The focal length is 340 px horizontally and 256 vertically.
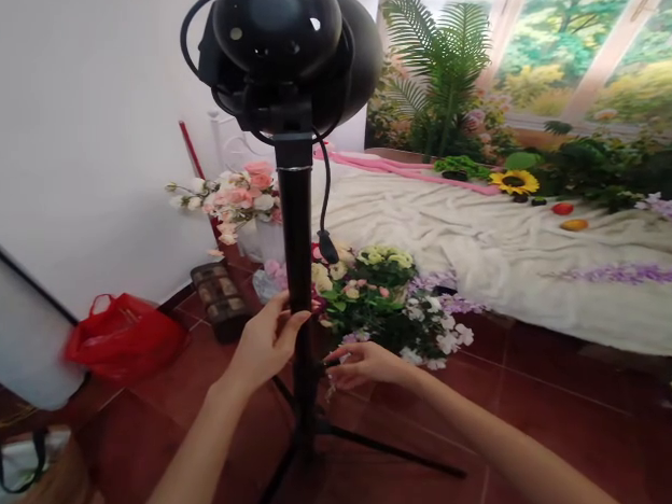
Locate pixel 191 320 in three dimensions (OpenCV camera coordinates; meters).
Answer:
(-0.664, 0.403, 1.597)

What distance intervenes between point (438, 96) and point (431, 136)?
32.9 centimetres

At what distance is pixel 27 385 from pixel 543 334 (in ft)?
6.664

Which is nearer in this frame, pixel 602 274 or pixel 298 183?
pixel 298 183

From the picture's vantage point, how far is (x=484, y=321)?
1.743 metres

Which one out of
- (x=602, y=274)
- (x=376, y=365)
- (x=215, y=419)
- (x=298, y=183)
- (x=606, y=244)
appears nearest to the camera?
(x=298, y=183)

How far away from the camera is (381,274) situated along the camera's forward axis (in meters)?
1.347

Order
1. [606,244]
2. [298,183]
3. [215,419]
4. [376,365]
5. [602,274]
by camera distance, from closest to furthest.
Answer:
[298,183]
[215,419]
[376,365]
[602,274]
[606,244]

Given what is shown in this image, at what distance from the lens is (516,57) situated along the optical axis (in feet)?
5.785

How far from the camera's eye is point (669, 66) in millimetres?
1572

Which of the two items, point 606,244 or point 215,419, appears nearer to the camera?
point 215,419

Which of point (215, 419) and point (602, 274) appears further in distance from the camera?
point (602, 274)

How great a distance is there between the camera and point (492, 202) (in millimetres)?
1901

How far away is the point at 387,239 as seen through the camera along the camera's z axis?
154.5 cm

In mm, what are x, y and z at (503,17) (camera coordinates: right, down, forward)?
(867, -1596, 1595)

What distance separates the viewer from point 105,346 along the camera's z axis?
124.6cm

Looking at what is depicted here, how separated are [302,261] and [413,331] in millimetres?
1069

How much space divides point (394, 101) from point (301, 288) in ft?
7.304

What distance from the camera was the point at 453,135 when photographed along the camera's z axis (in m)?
2.313

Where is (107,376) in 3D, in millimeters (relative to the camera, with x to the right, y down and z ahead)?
(-846, 597, 1310)

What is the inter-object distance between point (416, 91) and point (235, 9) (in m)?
2.112

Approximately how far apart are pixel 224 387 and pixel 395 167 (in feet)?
6.436

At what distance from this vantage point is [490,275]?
1.477m
